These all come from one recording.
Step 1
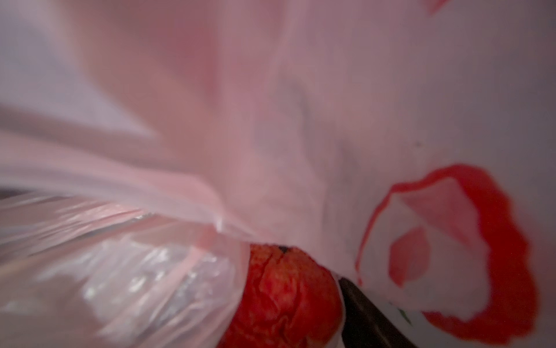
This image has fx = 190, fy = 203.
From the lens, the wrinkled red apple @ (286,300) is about 3 in away.
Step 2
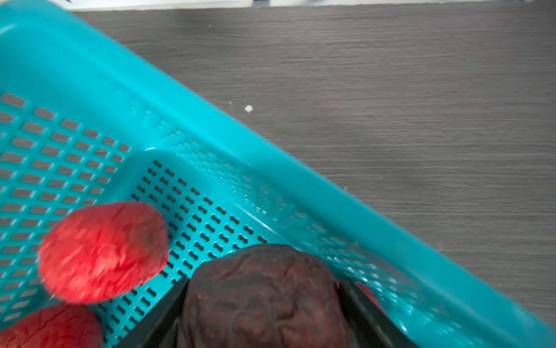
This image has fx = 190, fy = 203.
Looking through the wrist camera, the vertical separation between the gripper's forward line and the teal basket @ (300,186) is 2 in up.
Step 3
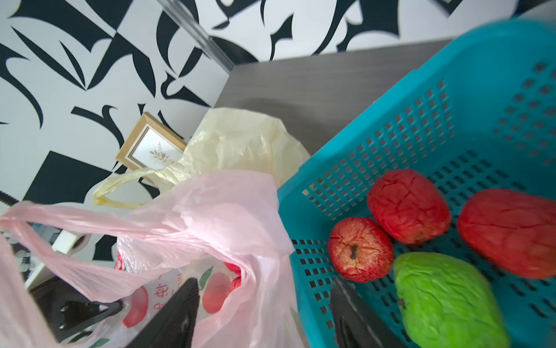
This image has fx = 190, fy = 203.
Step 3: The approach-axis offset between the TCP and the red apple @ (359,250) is 3 in.
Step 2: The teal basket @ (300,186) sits 3 in from the camera.
